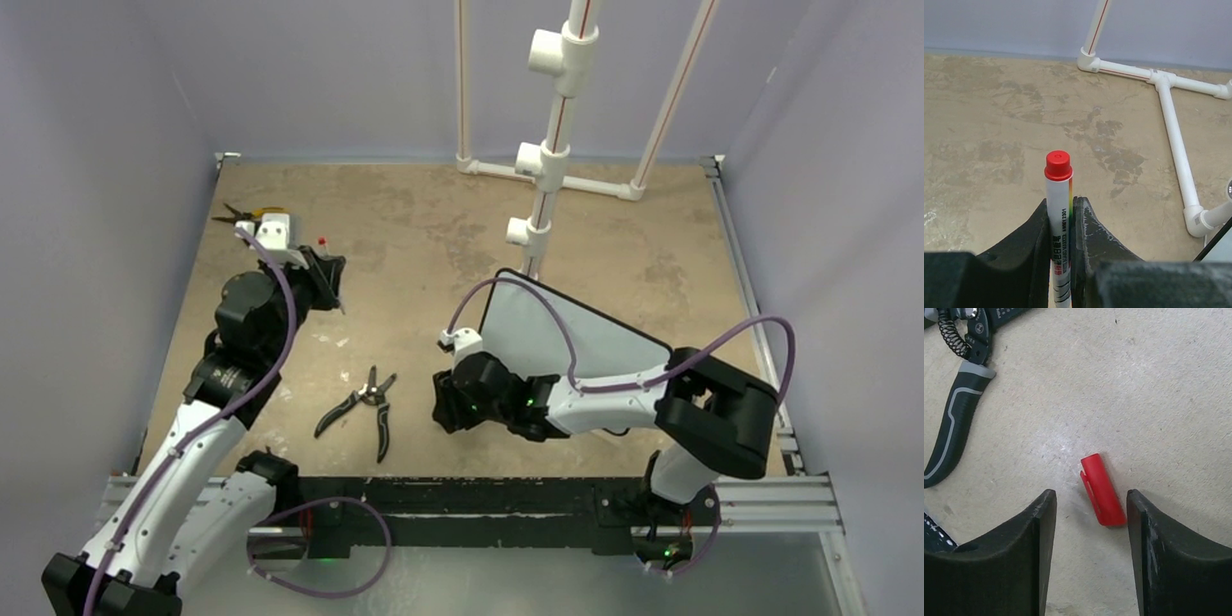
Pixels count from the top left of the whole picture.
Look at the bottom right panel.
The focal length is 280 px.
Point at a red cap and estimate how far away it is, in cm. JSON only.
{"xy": [1101, 492], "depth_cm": 15.5}
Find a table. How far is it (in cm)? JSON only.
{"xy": [1228, 397], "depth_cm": 13.2}
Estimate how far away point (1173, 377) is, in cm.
14.0
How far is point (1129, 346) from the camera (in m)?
0.145
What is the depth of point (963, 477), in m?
0.197
